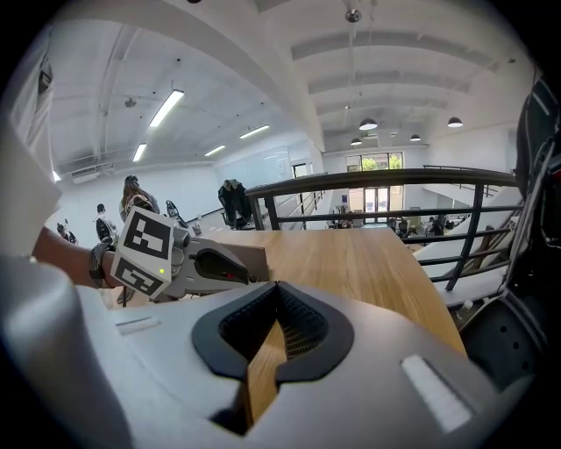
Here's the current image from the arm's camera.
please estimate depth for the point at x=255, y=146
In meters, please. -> I'd say 5.143 meters.
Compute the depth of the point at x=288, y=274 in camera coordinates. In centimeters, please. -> Roughly 40.7 centimeters.
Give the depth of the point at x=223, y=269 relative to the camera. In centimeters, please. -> Roughly 22.3 centimeters from the viewpoint.
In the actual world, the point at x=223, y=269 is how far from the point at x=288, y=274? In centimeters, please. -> They're about 23.8 centimeters apart.
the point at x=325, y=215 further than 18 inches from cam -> Yes
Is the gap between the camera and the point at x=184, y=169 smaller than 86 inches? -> No
